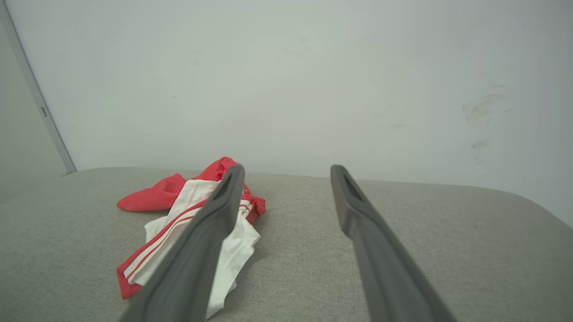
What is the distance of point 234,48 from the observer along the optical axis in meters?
0.593

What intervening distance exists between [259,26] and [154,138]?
0.528 meters

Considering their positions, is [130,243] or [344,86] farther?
[344,86]

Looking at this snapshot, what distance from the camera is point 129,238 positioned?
0.314m

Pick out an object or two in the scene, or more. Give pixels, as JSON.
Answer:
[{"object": "garment", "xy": [187, 214]}]

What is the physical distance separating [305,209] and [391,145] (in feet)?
1.238

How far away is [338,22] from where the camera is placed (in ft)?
1.698

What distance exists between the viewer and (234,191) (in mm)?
94

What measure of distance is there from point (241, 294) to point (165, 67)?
0.682 m

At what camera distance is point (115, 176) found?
539 mm

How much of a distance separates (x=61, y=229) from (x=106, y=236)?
0.330ft

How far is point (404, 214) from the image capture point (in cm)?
33.6

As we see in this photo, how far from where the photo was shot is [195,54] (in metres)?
0.623

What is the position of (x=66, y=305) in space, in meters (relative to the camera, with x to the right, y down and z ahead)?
(-0.243, 0.163, 0.224)

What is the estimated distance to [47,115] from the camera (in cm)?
83.1

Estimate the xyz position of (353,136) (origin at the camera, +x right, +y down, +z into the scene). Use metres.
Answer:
(0.191, -0.064, 0.615)

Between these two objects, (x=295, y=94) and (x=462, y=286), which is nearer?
(x=462, y=286)

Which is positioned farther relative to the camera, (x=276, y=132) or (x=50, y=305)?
(x=276, y=132)
